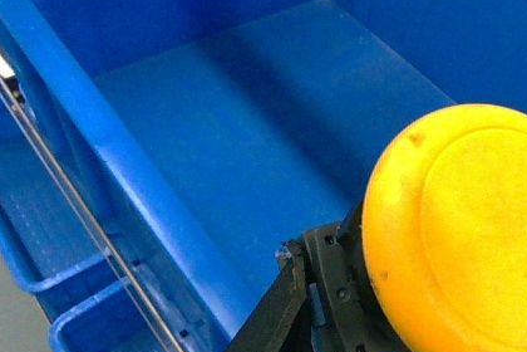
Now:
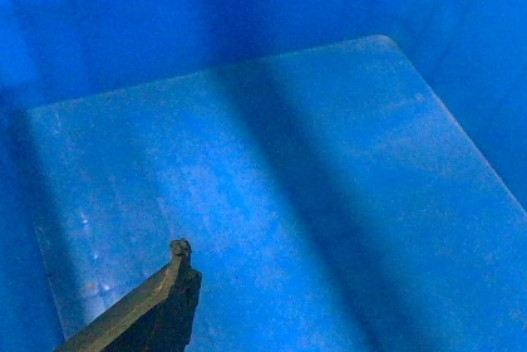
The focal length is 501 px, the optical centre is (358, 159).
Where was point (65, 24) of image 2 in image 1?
[83, 14]
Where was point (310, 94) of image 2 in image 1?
[275, 49]
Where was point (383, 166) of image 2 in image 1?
[343, 91]
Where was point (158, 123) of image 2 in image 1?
[162, 87]
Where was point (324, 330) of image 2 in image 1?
[323, 204]
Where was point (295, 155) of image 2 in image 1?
[274, 93]
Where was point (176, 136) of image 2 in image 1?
[178, 93]
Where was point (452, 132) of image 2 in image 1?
[392, 59]
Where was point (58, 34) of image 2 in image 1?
[78, 23]
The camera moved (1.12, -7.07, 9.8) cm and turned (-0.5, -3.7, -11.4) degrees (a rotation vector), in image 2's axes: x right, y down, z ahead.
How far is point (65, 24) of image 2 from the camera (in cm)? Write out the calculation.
Match in image 1: (83, 14)
Lens distortion: small
With the camera's turn undone = (83, 14) rotated by (0.5, 3.7, 11.4) degrees = (156, -33)
Disparity in x = 156 - 65 = 91 px
Pixels from centre = 156 - 358 = -202 px
Depth = (focal length * move right - pixels from centre * move ahead) / disparity = (501 * 1.12 - (-202) * 9.8) / 91 = (561.12 - (-1979.6)) / 91 = 2540.72 / 91 = 27.9 cm
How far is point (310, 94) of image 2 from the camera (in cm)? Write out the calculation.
Match in image 1: (275, 49)
Lens distortion: small
With the camera's turn undone = (275, 49) rotated by (0.5, 3.7, 11.4) degrees = (331, 34)
Disparity in y = 34 - 94 = -60 px
Pixels from centre = 34 - 159 = -125 px
Depth = (focal length * move down - pixels from centre * move ahead) / disparity = (501 * (-7.07) - (-125) * 9.8) / (-60) = (-3542.07 - (-1225)) / (-60) = -2317.07 / (-60) = 38.6 cm
